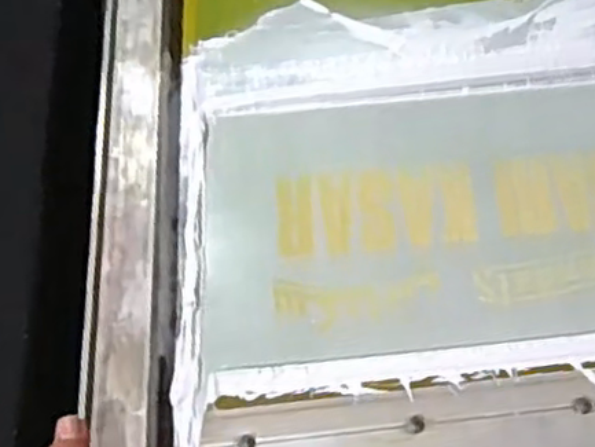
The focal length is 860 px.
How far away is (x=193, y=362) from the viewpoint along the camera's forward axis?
57.6 cm

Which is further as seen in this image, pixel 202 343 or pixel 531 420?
pixel 202 343

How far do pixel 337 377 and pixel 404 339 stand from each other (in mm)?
50

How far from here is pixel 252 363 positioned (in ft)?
1.842

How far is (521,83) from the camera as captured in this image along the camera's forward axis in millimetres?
620

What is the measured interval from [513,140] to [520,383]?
181mm

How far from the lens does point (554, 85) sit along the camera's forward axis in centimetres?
61.6

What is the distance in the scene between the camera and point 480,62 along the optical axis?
63.1 cm

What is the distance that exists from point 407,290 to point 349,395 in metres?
0.083

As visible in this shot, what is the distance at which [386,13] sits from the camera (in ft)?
2.171

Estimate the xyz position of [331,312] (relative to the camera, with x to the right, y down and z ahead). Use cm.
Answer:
(2.4, 5.8, 57.6)

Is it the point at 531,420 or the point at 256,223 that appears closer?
the point at 531,420

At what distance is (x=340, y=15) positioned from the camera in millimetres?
662

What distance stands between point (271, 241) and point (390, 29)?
0.189 meters

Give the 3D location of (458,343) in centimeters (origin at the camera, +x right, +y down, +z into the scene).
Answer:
(10.4, 7.7, 55.2)

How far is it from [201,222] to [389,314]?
145 mm

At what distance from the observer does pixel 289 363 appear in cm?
55.8

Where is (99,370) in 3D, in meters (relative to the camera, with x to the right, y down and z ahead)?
(-0.117, 0.088, 0.558)

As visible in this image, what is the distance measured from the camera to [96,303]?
57.2 cm

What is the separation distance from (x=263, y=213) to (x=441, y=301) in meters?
0.139
